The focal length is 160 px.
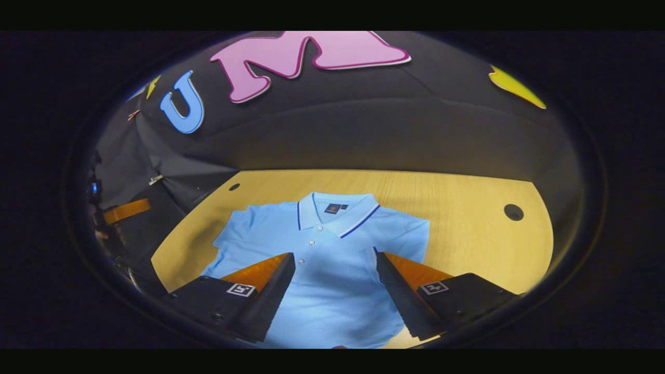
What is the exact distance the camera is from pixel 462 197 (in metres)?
0.27

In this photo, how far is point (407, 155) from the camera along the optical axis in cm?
31.7

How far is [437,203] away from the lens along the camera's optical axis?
28.5 cm

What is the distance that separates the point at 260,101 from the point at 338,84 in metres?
0.18

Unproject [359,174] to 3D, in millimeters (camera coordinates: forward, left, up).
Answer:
(419, -73, 78)

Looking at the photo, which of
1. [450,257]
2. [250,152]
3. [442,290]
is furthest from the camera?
[250,152]

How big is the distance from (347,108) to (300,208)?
10.35 inches

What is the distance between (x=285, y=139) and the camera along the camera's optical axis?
362mm

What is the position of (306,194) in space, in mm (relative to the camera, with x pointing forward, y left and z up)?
(404, 69, 16)

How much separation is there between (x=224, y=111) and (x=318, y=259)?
46.8 cm

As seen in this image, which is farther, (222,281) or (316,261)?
(316,261)

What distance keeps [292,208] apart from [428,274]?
32.8 cm

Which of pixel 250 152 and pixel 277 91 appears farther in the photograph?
pixel 250 152

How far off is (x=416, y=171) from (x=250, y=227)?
45.6cm

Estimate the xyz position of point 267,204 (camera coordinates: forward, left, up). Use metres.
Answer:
(0.393, 0.172, -0.016)

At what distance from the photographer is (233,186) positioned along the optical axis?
1.813ft

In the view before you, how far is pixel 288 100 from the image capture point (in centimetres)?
23.9

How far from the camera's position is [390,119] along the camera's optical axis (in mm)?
242

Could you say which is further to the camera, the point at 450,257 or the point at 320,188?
the point at 320,188

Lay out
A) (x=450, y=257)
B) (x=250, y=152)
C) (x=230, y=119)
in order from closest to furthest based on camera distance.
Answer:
1. (x=450, y=257)
2. (x=230, y=119)
3. (x=250, y=152)

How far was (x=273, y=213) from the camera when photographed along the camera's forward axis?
365 mm

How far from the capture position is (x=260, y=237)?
31.5 cm

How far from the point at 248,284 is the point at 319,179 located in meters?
0.39
